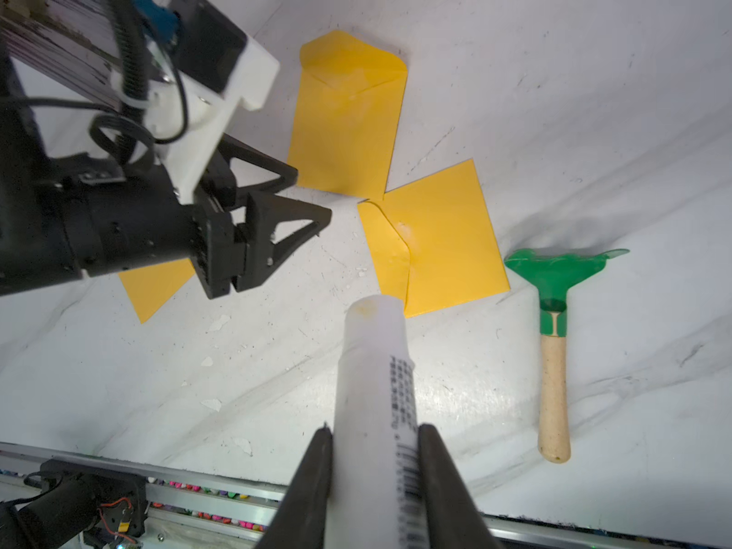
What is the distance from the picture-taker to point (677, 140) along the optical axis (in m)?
0.217

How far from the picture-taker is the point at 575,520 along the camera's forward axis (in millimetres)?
254

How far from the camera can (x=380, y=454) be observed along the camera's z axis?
0.077m

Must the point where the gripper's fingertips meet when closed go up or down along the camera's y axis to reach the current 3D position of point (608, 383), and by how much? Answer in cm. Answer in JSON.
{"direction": "down", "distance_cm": 3.1}

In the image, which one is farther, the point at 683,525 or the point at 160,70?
the point at 683,525

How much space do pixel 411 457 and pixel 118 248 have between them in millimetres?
180

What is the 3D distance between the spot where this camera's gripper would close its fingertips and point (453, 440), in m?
0.221

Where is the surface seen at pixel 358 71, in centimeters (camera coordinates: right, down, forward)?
(-0.7, -17.8, 28.6)

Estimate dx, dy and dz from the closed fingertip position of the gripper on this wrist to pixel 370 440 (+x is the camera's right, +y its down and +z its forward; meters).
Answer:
(-0.002, -0.009, -0.017)

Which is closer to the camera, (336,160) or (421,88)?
(421,88)

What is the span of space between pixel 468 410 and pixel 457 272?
4.54 inches

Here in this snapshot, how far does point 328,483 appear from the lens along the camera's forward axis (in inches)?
3.04

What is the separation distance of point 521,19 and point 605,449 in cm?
33.0

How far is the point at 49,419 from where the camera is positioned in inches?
18.59

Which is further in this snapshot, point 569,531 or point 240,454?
point 240,454

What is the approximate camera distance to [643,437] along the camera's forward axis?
23.5cm

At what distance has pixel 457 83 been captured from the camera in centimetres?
26.2

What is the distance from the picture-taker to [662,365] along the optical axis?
0.748ft

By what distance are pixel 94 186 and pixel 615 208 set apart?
34.2 centimetres

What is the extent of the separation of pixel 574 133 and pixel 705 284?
5.44 inches

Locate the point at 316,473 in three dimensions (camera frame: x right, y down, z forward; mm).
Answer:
(-12, 44, 75)

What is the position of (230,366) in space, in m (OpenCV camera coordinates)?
(-0.154, 0.098, 0.358)

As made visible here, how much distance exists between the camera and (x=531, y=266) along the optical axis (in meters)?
0.246

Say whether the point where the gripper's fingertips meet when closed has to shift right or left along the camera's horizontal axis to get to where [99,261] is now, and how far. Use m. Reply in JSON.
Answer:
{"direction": "left", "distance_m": 0.144}

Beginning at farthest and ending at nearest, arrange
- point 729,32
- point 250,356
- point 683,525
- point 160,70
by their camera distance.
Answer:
1. point 250,356
2. point 683,525
3. point 729,32
4. point 160,70

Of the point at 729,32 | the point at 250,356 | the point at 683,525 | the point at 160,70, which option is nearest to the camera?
the point at 160,70

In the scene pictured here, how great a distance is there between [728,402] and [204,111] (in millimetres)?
386
